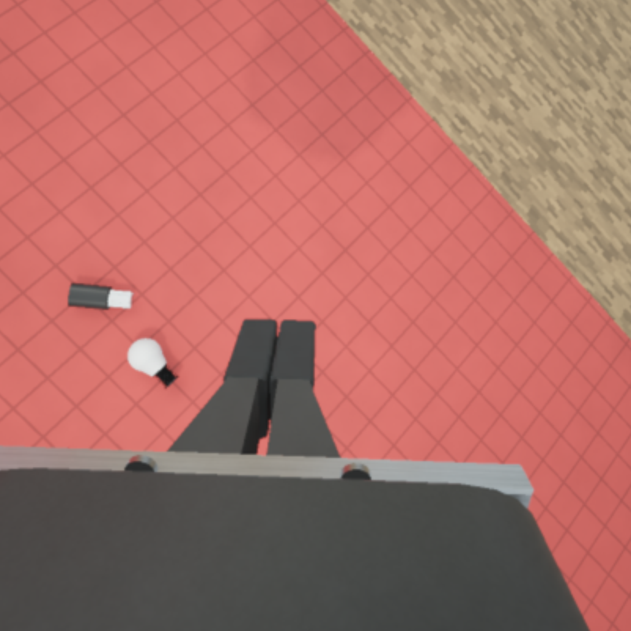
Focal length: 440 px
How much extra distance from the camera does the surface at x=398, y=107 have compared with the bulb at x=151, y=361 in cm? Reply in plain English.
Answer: 7.1 cm farther.
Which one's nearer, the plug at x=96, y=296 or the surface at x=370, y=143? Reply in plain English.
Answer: The plug at x=96, y=296 is nearer the lens.
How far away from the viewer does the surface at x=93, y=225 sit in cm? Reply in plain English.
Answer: Estimated at 33.4 cm.
